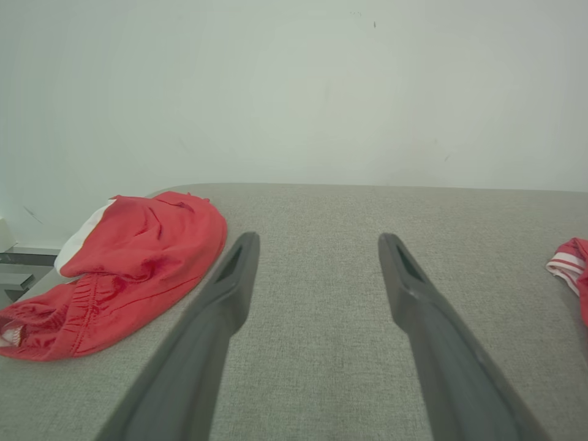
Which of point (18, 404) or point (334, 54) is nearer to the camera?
point (18, 404)

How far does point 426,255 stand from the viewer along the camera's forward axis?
29.6 cm

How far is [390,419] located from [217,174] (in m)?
0.621

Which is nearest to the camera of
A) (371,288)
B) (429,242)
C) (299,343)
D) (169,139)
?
(299,343)

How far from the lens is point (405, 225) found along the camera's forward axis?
1.153ft

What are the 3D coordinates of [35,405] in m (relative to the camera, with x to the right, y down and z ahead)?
(-0.178, 0.127, 0.195)

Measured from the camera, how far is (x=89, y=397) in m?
0.198

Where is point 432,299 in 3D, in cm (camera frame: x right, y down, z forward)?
(3.6, 2.1, 7.4)

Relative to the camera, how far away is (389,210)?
0.387m

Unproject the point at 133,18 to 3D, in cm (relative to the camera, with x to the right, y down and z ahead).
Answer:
(-30.8, -38.9, 58.0)

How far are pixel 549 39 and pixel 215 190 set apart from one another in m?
0.673

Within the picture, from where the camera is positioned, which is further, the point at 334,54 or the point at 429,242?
the point at 334,54

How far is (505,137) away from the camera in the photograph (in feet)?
1.976

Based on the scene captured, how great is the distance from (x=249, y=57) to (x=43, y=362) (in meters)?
0.575

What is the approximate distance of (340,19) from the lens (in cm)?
54.8

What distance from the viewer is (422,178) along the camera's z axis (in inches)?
25.90

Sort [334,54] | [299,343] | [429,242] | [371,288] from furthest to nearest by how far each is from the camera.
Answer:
[334,54]
[429,242]
[371,288]
[299,343]

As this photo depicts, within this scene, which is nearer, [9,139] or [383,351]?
[383,351]

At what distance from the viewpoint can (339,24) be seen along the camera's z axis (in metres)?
0.552

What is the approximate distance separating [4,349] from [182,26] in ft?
1.936

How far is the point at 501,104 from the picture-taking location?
0.577m

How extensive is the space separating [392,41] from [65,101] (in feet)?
2.290

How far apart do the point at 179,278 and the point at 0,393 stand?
0.146 m
